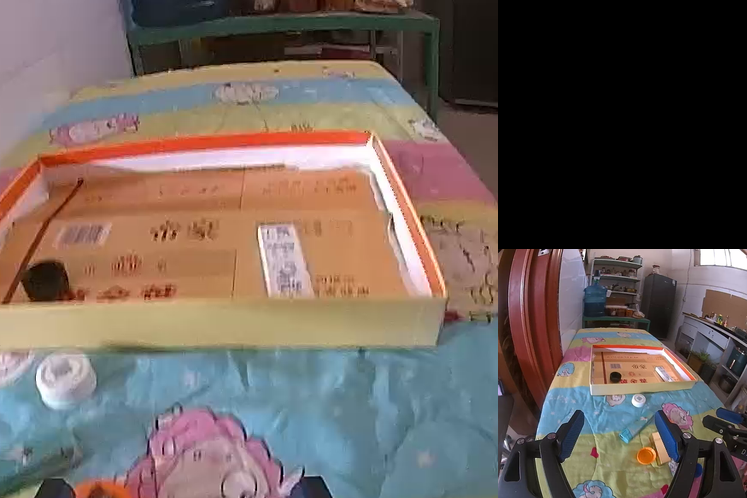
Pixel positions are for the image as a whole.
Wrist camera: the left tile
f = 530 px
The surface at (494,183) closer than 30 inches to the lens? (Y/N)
N.
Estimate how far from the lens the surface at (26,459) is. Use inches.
Roughly 8.0 inches.
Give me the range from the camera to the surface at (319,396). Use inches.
Roughly 9.4 inches.
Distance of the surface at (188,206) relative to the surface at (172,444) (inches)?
Roughly 8.5 inches.
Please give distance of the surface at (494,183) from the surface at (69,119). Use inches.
Roughly 54.9 inches.
